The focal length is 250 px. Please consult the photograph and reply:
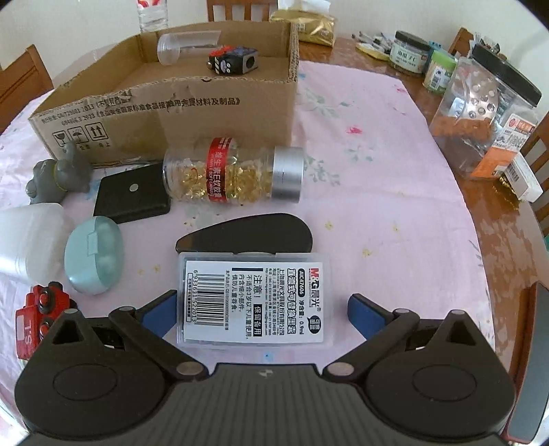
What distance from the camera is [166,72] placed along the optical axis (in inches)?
11.38

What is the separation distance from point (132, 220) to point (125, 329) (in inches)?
5.06

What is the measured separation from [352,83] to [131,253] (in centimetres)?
34.3

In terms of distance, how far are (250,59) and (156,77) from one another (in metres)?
0.134

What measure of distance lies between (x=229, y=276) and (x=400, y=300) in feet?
0.370

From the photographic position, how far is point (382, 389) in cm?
4.5

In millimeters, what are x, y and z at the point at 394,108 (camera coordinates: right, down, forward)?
(168, -166, 272)

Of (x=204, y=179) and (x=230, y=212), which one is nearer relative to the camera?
(x=204, y=179)

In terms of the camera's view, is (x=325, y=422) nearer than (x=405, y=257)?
Yes

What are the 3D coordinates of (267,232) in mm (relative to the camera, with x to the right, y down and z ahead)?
(1, -2, 163)

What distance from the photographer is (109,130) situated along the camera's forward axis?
0.170 meters

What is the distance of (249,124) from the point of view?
0.166 metres

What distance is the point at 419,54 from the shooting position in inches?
12.15

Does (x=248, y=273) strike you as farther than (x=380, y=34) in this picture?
No

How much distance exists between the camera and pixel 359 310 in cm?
11.8

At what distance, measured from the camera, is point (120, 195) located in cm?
18.0

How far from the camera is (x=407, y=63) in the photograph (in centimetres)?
33.6

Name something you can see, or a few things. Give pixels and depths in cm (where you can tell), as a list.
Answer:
- cube toy (233,62): 25.5 cm
- pink cloth (377,192): 19.6 cm
- clear plastic case (255,298)
